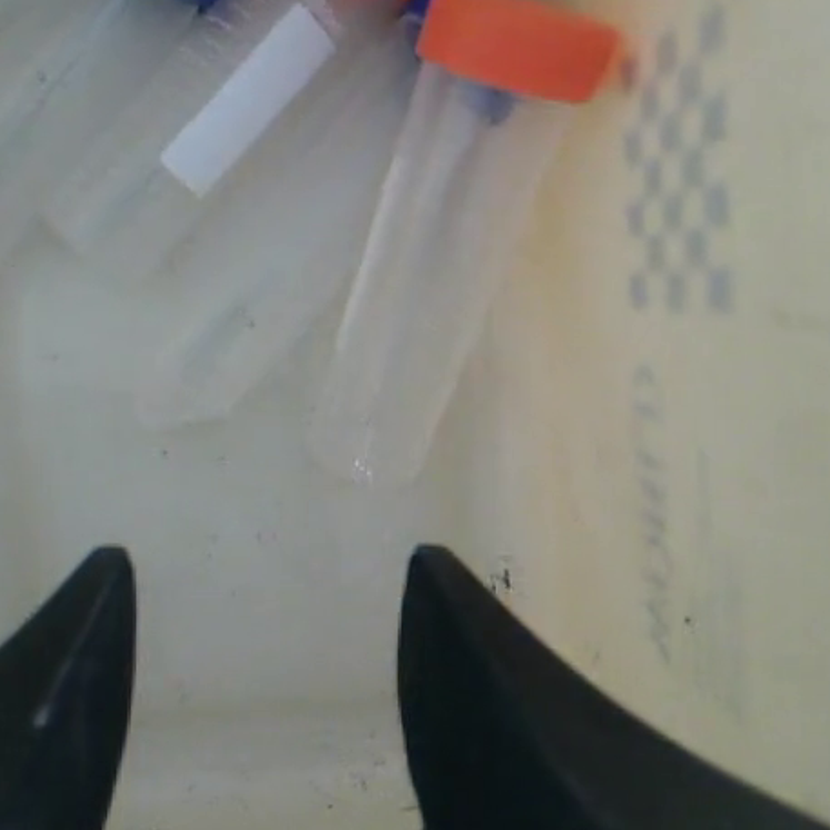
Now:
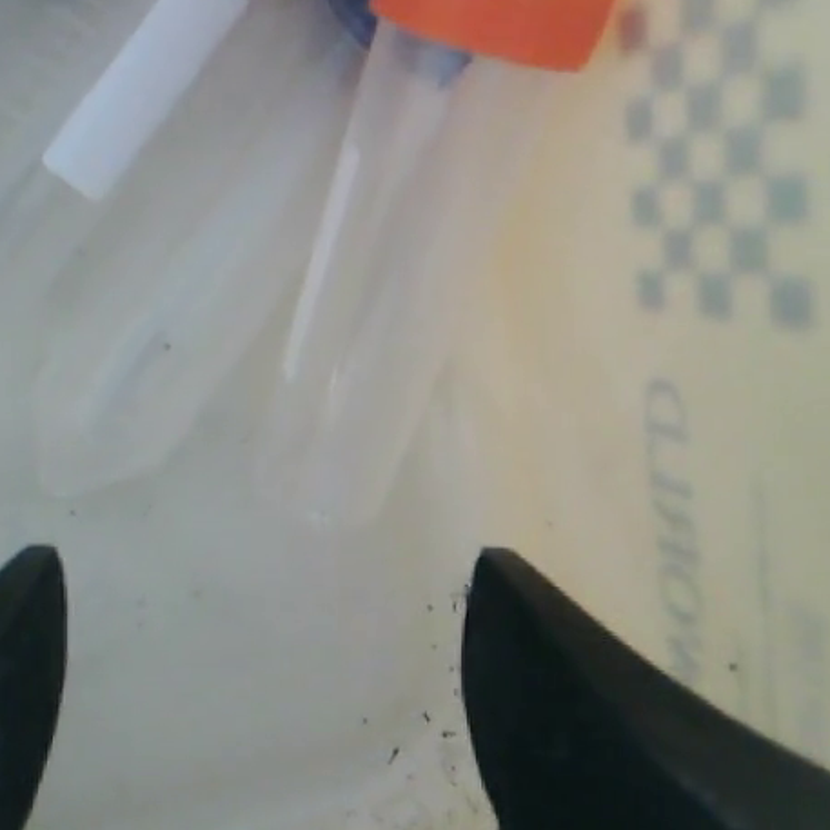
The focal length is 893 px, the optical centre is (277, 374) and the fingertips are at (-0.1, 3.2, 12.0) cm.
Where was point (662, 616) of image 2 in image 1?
[642, 582]
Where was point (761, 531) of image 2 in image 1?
[705, 494]
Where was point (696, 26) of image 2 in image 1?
[666, 69]
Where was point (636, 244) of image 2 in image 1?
[630, 250]
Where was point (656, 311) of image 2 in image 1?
[641, 307]
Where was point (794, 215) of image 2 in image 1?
[721, 219]
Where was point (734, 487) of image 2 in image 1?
[688, 455]
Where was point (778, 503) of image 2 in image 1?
[714, 467]
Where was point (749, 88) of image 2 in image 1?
[695, 117]
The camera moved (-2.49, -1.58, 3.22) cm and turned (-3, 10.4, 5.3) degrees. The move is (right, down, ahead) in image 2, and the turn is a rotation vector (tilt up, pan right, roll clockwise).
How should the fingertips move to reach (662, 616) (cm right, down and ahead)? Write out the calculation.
Match in image 1: (642, 582)
Lens distortion: small
With the camera's turn undone = (642, 582) rotated by (3, -10.4, -5.3) degrees = (476, 498)
Disparity in x = 476 − 662 = -186 px
Pixels from centre = 476 − 277 = 199 px
Depth = (focal length × move right − pixels from centre × move ahead) ÷ disparity = (893 × (-2.49) − 199 × 3.22) ÷ (-186) = (-2223.57 − 640.78) ÷ (-186) = -2864.35 ÷ (-186) = 15.4 cm
Right of the camera = (x − centre x) × depth ÷ focal length = (662 − 277) × 15.4 ÷ 893 = 6.6 cm
Down from the camera = (y − centre y) × depth ÷ focal length = (616 − 374) × 15.4 ÷ 893 = 4.2 cm
From the fingertips = (right, down, depth) − fingertips = (6.6, 4.2, 15.4) − (-0.1, 3.2, 12.0) = (6.7, 1.0, 3.4) cm
Between the fingers? no
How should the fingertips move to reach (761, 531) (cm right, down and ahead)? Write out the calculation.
Match in image 1: (705, 494)
Lens distortion: small
With the camera's turn undone = (705, 494) rotated by (3, -10.4, -5.3) degrees = (525, 410)
Disparity in x = 525 − 761 = -236 px
Pixels from centre = 525 − 277 = 248 px
Depth = (focal length × move right − pixels from centre × move ahead) ÷ disparity = (893 × (-2.49) − 248 × 3.22) ÷ (-236) = (-2223.57 − 798.56) ÷ (-236) = -3022.13 ÷ (-236) = 12.8 cm
Right of the camera = (x − centre x) × depth ÷ focal length = (761 − 277) × 12.8 ÷ 893 = 6.9 cm
Down from the camera = (y − centre y) × depth ÷ focal length = (531 − 374) × 12.8 ÷ 893 = 2.3 cm
From the fingertips = (right, down, depth) − fingertips = (6.9, 2.3, 12.8) − (-0.1, 3.2, 12.0) = (7.0, -0.9, 0.8) cm
Between the fingers? no
